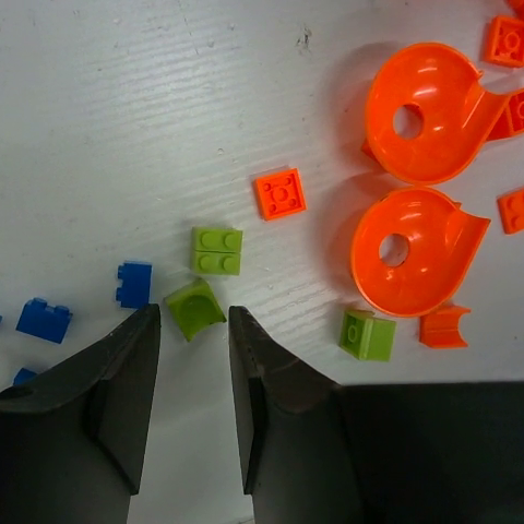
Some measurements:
1. Does the end effector need a leftward or rightward shift to align with the small orange brick @ (517, 206)?
right
2. In this picture, how far from the camera is the small orange brick @ (517, 206) in cm? Number only.
17.4
3. sideways offset the green brick @ (193, 305) vs gripper
Measure in cm. Number only. Use signs: + is left.
+0.2
4. How far is the green brick @ (193, 305) from where the picture was taken in cm? Number only.
15.1
